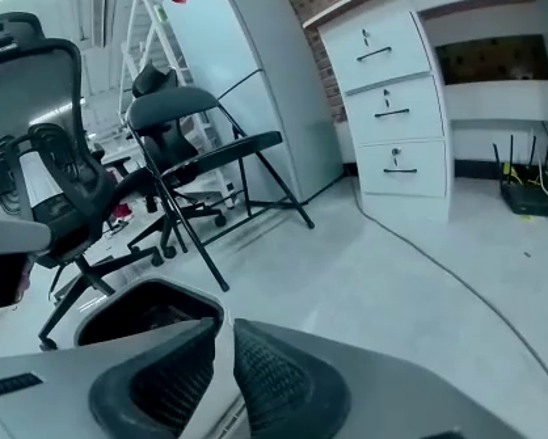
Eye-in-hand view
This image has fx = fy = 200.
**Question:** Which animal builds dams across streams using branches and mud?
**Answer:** The beaver

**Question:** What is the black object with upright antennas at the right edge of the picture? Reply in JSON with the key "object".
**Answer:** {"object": "wireless router"}

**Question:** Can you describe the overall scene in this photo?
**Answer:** This looks like an office or workshop with a pale floor, seen at a tilt from a low viewpoint. Black chairs stand on the left, with tall pale cabinets behind them and white furniture on the right. Parts of a gripper fill the bottom of the picture.

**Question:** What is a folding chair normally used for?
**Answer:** It gives someone a place to sit and can be folded away when not needed.

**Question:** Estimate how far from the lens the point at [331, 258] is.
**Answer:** The distance between the lens and the point at [331, 258] is 63.1 cm.

